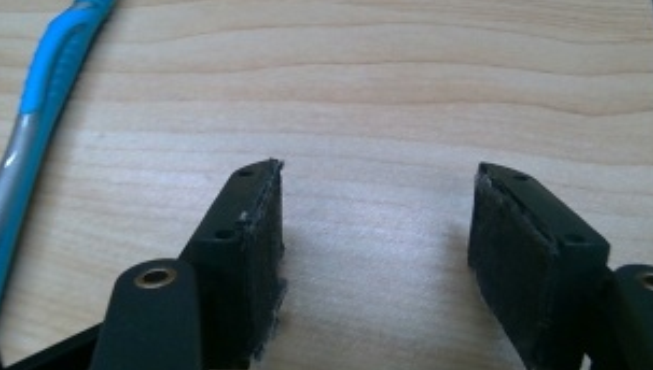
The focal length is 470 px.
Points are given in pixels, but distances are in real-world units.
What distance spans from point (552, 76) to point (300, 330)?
10.0 cm

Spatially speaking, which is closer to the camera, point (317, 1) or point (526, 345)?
point (526, 345)

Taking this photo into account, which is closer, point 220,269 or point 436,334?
point 220,269

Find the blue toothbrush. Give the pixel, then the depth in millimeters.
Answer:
[33,130], 118 millimeters

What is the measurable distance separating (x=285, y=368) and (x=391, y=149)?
0.06 meters

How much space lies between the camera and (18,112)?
11.9cm

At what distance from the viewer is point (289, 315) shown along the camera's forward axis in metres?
0.10

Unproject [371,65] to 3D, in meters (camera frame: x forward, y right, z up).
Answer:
(0.137, 0.013, 0.035)

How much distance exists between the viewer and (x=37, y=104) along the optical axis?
12.0 cm

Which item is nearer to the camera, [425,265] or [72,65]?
[425,265]

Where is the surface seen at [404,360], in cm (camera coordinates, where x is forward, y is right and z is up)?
(9.9, 1.6, -3.7)

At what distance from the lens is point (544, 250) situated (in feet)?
0.22

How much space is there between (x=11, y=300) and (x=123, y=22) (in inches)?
3.44

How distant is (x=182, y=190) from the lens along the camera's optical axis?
0.390 feet

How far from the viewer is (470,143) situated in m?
0.12

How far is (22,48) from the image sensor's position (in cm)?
14.3

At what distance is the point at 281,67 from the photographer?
137mm

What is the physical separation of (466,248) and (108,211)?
0.09 m
